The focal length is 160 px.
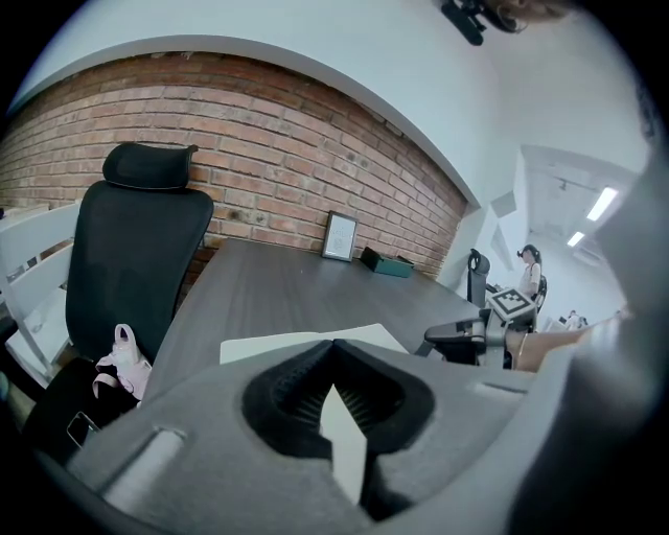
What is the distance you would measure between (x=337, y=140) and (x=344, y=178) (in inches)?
6.27

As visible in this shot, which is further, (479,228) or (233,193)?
(479,228)

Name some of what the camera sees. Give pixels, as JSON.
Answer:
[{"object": "notebook", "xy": [345, 440]}]

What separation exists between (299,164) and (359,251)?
19.27 inches

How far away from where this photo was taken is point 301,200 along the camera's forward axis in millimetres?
596

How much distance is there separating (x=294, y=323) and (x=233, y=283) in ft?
0.530

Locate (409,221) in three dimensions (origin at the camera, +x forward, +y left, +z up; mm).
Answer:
(867, -449, 256)

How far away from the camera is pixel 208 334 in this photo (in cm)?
17.5

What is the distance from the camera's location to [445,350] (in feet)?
0.762

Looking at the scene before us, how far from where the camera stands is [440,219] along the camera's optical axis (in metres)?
0.989

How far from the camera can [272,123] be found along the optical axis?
0.433 m

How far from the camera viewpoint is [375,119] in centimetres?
55.4

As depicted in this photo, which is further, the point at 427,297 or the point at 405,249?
the point at 405,249

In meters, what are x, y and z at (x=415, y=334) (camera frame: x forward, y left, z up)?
(0.330, -0.194, -0.168)

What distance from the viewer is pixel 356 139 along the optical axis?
56.9 cm

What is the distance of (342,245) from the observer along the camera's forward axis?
0.702 m

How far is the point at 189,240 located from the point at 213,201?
0.237 meters

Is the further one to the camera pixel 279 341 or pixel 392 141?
pixel 392 141
